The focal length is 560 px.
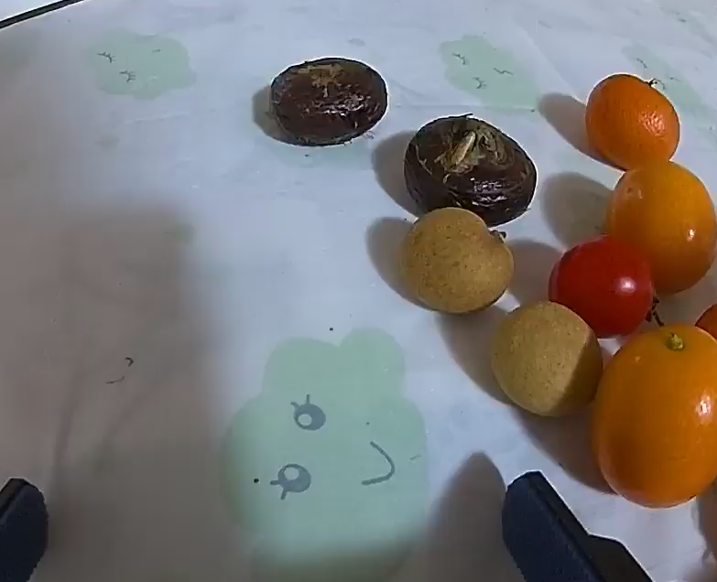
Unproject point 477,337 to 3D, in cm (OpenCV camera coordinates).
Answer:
(3.1, 1.2, 14.3)

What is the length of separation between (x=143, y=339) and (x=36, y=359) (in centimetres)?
2.9

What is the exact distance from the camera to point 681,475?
0.321 feet

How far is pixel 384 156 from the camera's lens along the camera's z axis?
7.34 inches

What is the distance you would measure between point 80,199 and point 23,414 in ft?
0.250

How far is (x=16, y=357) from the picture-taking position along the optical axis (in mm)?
123

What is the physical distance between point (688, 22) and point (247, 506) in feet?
1.511

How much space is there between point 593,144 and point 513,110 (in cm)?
3.6

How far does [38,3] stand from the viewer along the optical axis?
0.256 meters

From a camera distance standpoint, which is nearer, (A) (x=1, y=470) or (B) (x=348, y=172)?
(A) (x=1, y=470)

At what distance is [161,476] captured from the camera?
0.110m

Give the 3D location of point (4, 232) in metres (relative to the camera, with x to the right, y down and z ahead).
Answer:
(-0.109, -0.020, 0.150)

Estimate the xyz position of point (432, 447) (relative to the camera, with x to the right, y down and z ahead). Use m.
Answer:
(0.017, 0.034, 0.122)

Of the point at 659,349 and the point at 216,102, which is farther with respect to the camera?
the point at 216,102

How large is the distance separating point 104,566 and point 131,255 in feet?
0.281

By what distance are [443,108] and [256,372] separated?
135 millimetres

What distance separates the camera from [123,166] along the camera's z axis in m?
0.172

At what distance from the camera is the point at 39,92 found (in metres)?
0.201

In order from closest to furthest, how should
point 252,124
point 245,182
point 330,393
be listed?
point 330,393 → point 245,182 → point 252,124

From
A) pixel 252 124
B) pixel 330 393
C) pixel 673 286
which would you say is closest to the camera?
pixel 330 393

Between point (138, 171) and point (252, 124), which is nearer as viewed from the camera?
point (138, 171)

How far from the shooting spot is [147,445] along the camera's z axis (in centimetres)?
11.4

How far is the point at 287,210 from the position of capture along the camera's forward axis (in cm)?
16.5
